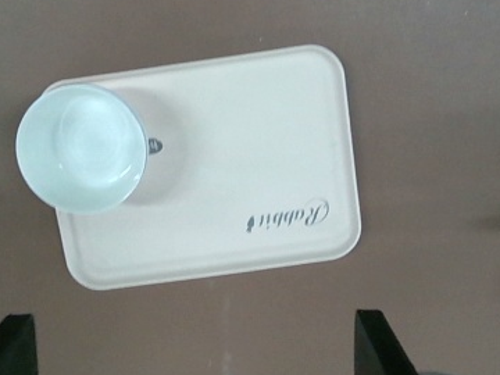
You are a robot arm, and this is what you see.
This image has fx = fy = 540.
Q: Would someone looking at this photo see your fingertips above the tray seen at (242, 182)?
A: No.
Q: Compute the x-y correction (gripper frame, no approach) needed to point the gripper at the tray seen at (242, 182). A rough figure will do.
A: You'd move 0.02 meters right and 0.04 meters down.
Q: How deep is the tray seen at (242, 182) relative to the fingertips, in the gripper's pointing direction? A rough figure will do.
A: Roughly 0.38 meters.
